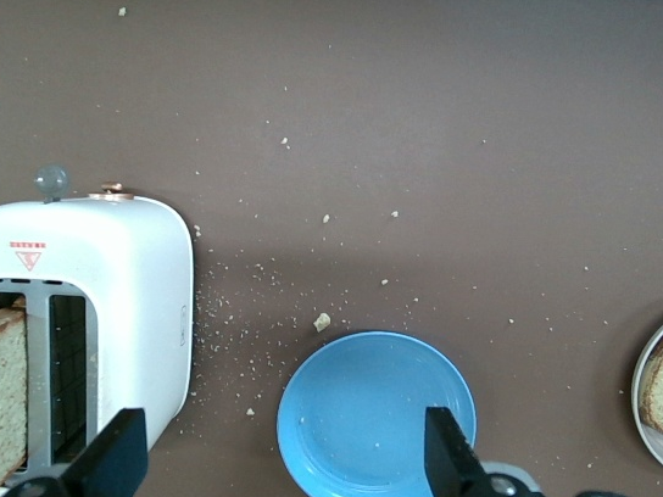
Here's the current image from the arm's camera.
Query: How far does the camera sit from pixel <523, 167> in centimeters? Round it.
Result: around 47 cm
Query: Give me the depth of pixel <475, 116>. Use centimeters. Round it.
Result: around 46 cm
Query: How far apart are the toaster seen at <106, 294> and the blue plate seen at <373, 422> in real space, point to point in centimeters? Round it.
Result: around 30 cm
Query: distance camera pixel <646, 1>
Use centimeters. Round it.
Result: around 45 cm
